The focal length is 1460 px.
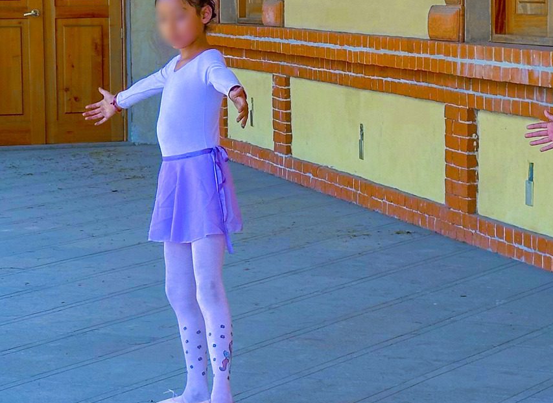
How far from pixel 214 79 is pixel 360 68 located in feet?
17.5

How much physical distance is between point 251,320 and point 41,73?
7655 mm

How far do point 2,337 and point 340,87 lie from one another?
4674 millimetres

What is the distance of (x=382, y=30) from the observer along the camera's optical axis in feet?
31.9

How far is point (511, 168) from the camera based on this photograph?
8116mm

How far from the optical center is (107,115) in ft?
17.0

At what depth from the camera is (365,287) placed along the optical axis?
24.0ft

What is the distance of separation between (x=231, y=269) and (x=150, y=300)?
2.81ft

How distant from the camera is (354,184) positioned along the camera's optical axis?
1019 centimetres

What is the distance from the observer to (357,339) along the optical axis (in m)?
6.23

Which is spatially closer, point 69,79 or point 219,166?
point 219,166

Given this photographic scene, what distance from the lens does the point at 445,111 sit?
8748 mm

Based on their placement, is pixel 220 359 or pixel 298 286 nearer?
pixel 220 359

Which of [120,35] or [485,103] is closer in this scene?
[485,103]

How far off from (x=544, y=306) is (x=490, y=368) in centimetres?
118

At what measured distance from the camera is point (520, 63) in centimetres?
771

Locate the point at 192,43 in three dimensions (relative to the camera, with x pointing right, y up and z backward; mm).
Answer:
(-285, 536, -4931)

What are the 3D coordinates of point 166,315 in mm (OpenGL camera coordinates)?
(-509, -525, -6745)

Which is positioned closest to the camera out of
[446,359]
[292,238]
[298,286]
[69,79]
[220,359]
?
[220,359]

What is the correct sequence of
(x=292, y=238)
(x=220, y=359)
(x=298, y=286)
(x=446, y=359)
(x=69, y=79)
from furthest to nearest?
(x=69, y=79), (x=292, y=238), (x=298, y=286), (x=446, y=359), (x=220, y=359)

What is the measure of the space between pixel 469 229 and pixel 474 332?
2.18m

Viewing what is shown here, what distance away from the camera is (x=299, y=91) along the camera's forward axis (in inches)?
446

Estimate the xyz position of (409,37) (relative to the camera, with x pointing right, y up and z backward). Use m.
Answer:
(0.84, 1.03, -9.18)
